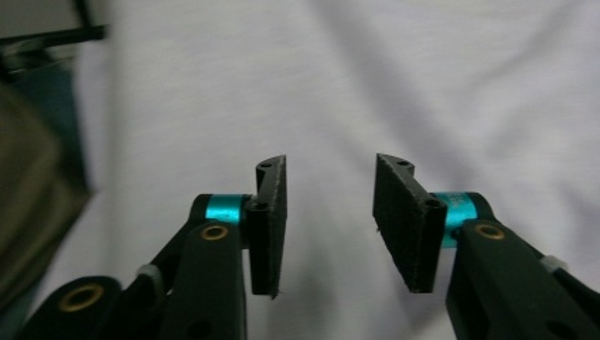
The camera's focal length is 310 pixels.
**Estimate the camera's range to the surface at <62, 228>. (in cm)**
Approximately 24.0 centimeters.

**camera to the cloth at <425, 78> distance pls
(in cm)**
Around 19.6 centimeters.

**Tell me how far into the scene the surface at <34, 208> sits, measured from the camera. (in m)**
About 0.227 meters from the camera.

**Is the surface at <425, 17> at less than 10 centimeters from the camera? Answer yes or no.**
No

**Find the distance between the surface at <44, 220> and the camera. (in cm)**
Maybe 23.1 centimeters.

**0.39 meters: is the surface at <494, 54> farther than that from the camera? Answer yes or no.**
No

